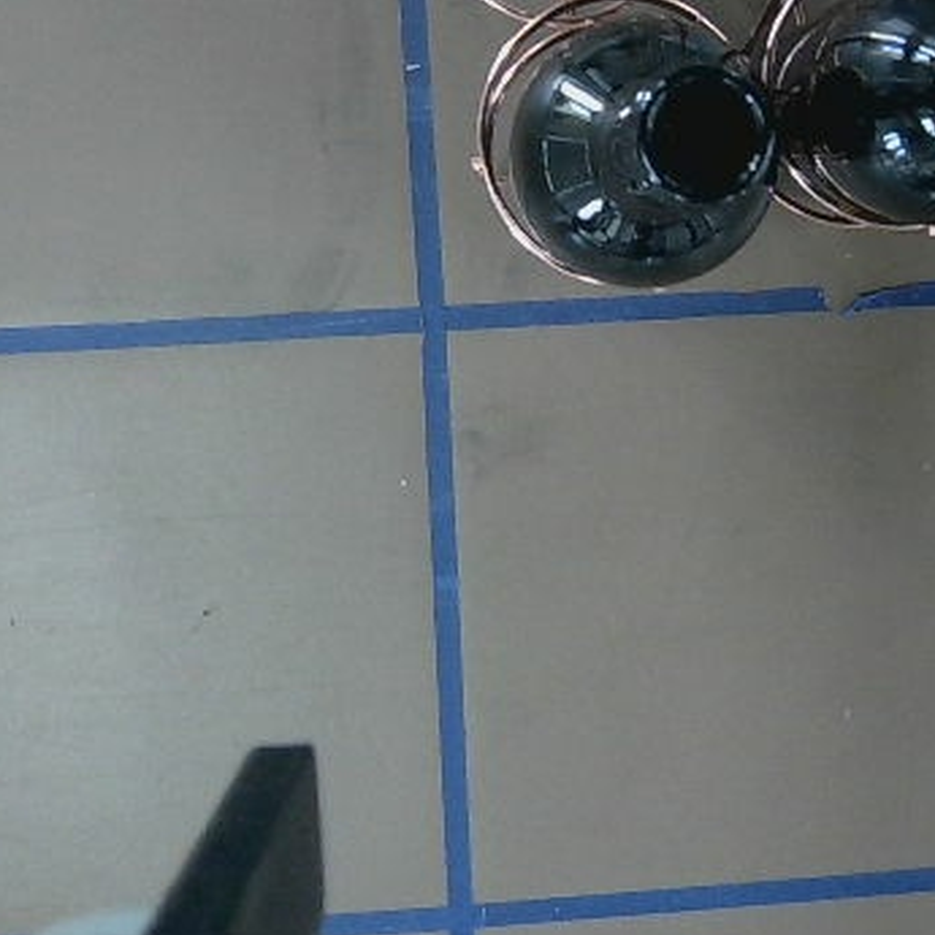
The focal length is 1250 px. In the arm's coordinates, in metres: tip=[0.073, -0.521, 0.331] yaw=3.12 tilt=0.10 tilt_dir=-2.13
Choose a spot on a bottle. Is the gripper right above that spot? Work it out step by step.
Bottle: at (643, 126)
Going straight down, the gripper lands at: (590, 446)
Error right in the image ≈ 0.001 m
Error up in the image ≈ 0.091 m
Image right, in the arm's axes = (cos(yaw), sin(yaw)) = (cos(3.12), sin(3.12)) = (-1.000, 0.022)
Image up, in the arm's axes = (-sin(yaw), cos(yaw)) = (-0.022, -1.000)
Move = error right × image right + error up × image up = 0.001 × (-1.000, 0.022) + 0.091 × (-0.022, -1.000) = (-0.003, -0.091) m
Target = tip + move = (0.073, -0.521) + (-0.003, -0.091) = (0.070, -0.612) m
Length of the move = √((-0.003)² + (-0.091)²) = 0.091 m
Lined up (within 0.02 m)? 0.091 ≥ 0.02, so no
